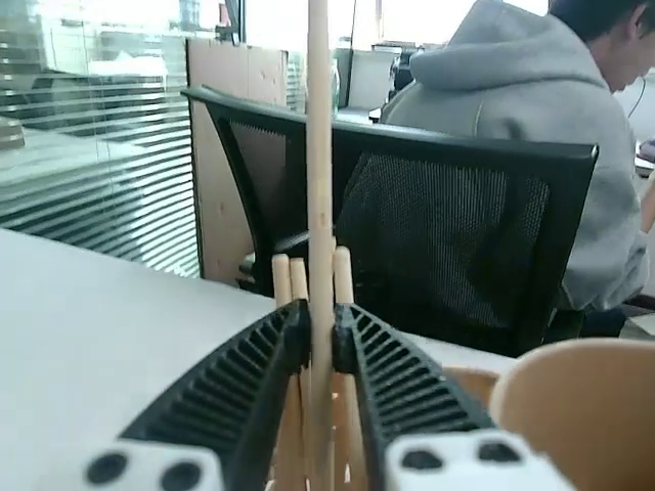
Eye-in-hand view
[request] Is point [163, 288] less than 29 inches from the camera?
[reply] Yep.
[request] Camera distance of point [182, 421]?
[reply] 3.4 inches.
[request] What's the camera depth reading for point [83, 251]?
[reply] 21.3 inches.
